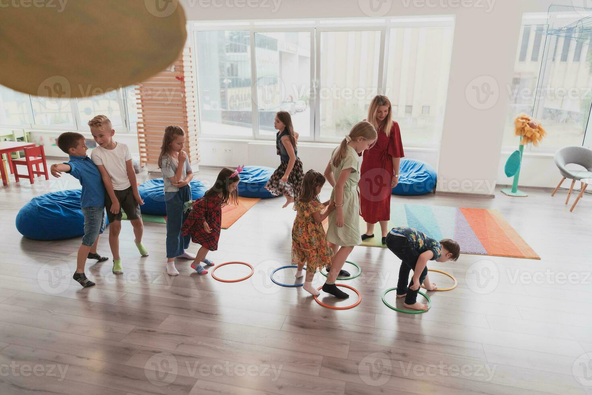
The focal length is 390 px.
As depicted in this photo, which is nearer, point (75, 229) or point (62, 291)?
point (62, 291)

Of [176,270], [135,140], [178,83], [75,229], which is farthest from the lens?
[135,140]

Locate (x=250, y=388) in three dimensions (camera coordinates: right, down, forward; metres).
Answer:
(-0.25, 1.07, 2.16)

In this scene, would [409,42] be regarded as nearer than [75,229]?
No

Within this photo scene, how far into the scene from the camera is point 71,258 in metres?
3.71

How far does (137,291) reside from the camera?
3.14 metres

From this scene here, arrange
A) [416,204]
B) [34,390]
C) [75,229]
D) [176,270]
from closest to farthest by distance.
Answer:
[34,390]
[176,270]
[75,229]
[416,204]

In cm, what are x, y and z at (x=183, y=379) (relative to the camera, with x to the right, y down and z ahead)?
(-65, 105, 223)

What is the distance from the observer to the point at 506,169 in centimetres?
592

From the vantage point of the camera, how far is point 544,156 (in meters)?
6.16

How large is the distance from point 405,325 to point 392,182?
1543mm

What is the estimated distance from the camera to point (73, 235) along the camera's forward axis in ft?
13.7

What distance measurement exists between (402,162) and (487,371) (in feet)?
14.8

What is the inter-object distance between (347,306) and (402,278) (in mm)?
480

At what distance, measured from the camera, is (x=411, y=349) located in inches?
97.9

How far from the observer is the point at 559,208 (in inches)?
208

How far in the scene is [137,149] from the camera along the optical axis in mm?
8016

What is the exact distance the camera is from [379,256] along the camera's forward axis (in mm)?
3801

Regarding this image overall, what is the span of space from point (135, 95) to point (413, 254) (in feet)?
20.3

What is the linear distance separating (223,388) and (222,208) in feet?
10.4

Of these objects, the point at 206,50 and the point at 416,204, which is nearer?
the point at 416,204

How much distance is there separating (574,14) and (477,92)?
1.84 metres

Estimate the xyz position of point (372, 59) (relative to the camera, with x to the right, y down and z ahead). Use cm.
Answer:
(129, -232, 649)
